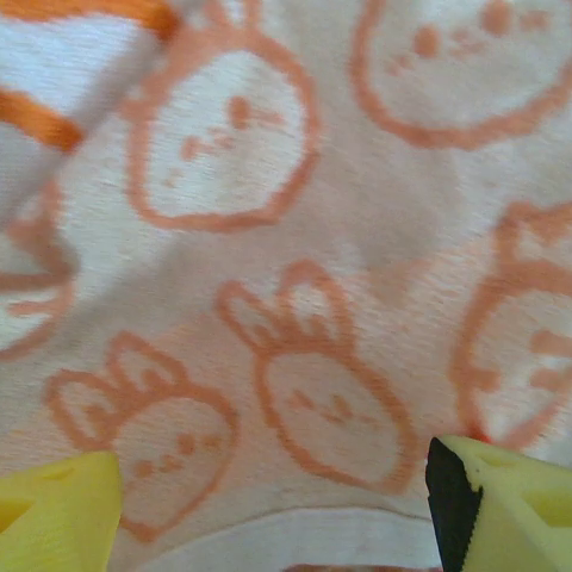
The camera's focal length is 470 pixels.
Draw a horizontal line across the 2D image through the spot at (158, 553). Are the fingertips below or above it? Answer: above
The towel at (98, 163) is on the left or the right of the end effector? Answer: left
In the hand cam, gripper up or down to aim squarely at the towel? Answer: up
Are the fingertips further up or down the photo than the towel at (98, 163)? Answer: down
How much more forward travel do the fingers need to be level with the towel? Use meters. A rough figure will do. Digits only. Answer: 0.03
